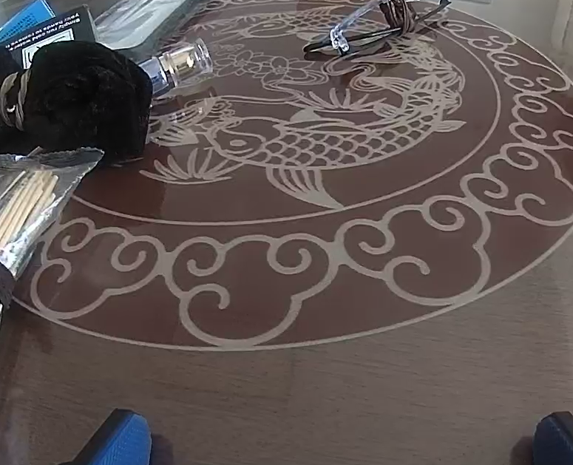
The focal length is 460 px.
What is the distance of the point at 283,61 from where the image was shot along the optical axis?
0.244m

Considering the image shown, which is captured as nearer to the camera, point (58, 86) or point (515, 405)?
point (515, 405)

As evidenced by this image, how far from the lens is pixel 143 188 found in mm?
180

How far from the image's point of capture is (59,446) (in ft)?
0.359

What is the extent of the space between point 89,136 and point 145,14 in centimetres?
17.9

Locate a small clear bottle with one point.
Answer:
(183,60)

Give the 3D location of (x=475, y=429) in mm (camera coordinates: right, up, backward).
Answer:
(49, -51, -103)

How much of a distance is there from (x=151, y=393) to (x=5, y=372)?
0.058 m

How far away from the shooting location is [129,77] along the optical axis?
0.178m

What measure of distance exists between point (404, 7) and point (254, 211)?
18.5cm

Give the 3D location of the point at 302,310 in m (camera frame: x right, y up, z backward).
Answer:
(0.005, -0.023, -0.134)

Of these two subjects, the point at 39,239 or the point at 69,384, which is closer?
the point at 69,384

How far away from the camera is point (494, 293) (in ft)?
0.430

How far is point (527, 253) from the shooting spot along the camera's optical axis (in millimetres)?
141

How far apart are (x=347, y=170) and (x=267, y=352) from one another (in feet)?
0.268

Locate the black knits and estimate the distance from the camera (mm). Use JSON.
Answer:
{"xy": [58, 101], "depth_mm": 170}

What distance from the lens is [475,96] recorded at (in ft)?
0.690

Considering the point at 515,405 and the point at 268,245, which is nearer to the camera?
the point at 515,405

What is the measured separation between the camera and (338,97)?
0.213 meters
